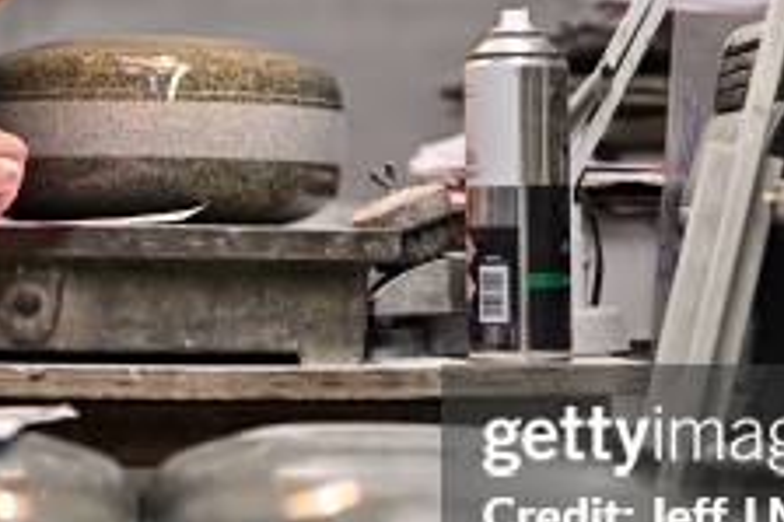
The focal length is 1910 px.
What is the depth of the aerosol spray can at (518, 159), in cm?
174.4
